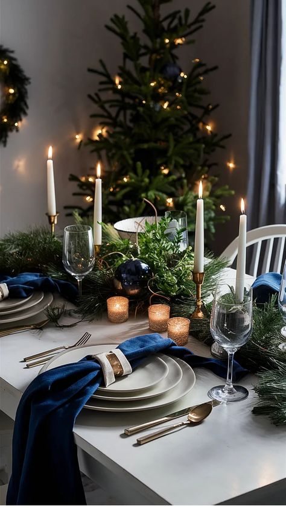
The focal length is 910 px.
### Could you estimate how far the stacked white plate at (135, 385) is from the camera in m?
1.56 m

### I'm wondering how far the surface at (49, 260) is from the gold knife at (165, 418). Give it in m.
0.79 m

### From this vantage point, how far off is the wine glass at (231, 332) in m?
1.52 m

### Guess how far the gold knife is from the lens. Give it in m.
1.49 m

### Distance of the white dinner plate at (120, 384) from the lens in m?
1.57 m

